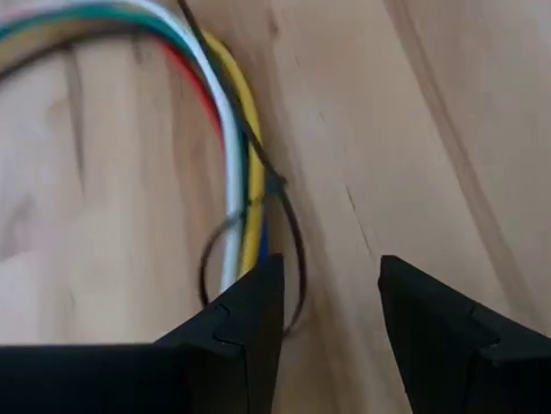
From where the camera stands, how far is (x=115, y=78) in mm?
193

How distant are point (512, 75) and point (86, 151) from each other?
183 mm

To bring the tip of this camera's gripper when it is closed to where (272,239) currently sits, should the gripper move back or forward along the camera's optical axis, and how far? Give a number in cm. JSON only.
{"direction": "forward", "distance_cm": 2.6}

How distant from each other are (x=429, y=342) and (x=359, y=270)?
48 mm

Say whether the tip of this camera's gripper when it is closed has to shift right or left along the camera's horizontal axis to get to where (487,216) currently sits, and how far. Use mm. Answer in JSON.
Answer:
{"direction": "right", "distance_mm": 48}

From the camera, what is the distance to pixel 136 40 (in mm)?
196

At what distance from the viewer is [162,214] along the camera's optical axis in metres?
0.156

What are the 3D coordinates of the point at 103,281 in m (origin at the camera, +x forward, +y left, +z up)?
(0.155, 0.069, -0.030)

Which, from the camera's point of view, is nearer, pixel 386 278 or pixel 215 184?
pixel 386 278

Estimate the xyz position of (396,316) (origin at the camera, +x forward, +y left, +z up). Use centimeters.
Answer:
(8.9, -3.0, -2.7)

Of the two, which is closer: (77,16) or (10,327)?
(10,327)

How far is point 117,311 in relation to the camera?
5.85 inches

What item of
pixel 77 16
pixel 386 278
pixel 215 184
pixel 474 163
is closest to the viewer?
pixel 386 278

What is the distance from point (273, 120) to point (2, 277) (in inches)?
5.61

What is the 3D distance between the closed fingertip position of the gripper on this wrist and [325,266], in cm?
1.6

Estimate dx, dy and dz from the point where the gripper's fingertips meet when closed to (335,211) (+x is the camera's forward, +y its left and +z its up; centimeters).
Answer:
(2.1, -0.3, 1.9)

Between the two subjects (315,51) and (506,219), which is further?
(315,51)

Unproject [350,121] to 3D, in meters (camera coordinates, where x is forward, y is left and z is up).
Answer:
(0.138, -0.028, 0.032)

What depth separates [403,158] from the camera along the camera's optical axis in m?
0.126

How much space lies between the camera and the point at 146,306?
145 millimetres

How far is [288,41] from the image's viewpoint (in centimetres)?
16.0

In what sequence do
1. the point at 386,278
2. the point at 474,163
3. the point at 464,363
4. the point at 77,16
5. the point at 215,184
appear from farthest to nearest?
the point at 77,16, the point at 215,184, the point at 474,163, the point at 386,278, the point at 464,363

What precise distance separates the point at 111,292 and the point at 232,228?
64 millimetres

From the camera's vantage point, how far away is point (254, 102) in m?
0.157

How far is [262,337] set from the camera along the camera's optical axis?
7.0cm

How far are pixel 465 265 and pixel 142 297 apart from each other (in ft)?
0.381

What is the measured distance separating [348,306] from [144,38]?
16.7cm
